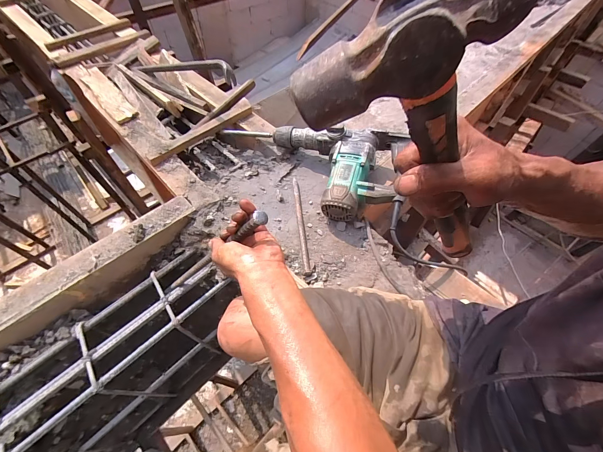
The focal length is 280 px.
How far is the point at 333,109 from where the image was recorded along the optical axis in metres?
0.156

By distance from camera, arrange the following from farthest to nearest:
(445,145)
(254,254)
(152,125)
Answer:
1. (152,125)
2. (254,254)
3. (445,145)

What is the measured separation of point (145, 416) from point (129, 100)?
2.905 ft

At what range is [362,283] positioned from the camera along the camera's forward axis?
1.881ft

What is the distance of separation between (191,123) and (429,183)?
2.753 feet

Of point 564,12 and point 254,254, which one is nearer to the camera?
point 254,254

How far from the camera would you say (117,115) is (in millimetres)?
818

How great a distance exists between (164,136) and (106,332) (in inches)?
21.36

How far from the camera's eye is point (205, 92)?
0.907 meters

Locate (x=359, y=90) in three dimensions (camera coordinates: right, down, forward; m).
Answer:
(0.031, -0.071, 0.147)

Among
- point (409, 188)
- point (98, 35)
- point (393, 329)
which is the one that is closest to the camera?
point (409, 188)

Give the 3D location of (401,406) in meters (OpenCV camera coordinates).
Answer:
(0.119, 0.215, 0.331)

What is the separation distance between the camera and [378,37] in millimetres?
133

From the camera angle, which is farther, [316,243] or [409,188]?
[316,243]

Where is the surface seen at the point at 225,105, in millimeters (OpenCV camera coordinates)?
(-221, -353, 812)

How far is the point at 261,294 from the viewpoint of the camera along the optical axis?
0.988 ft

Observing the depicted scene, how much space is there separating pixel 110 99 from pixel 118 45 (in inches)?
13.56

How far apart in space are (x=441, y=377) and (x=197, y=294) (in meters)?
0.543

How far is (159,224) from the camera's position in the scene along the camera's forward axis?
61.6 centimetres

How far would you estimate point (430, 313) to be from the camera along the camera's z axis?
426 millimetres

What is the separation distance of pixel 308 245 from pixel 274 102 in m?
0.661

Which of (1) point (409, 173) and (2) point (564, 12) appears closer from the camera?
(1) point (409, 173)

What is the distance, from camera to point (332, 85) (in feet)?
0.481
